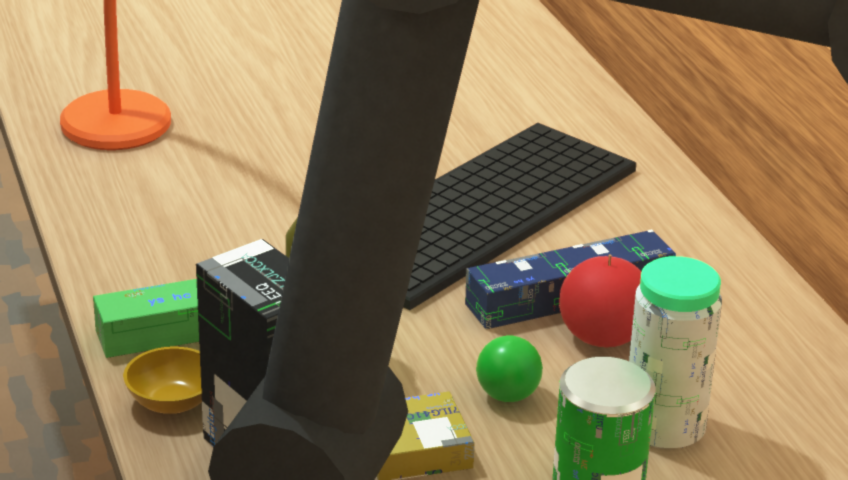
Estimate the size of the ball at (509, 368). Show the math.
Actual size ≈ 5.6 cm
Opposite edges: (476, 368), (542, 368)
Size in pixels = 542 − 476 = 66 px
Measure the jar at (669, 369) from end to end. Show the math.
Actual size ≈ 16.1 cm
Opposite edges: (660, 448), (684, 257)
Size in pixels = √((684 − 660)² + (448 − 257)²) = 193 px
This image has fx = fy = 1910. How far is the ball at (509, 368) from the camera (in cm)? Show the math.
Distance from the camera = focal length × actual size ÷ size in pixels = 1910 × 5.6 ÷ 66 = 162.1 cm
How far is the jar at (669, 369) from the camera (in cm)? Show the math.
Distance from the camera = focal length × actual size ÷ size in pixels = 1910 × 16.1 ÷ 193 = 159.3 cm
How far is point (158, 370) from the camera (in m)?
1.639
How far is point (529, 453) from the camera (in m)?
1.573
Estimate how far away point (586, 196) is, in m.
1.922
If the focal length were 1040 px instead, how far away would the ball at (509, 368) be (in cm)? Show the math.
Distance from the camera = focal length × actual size ÷ size in pixels = 1040 × 5.6 ÷ 66 = 88.2 cm
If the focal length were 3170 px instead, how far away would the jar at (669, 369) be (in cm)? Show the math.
Distance from the camera = focal length × actual size ÷ size in pixels = 3170 × 16.1 ÷ 193 = 264.4 cm
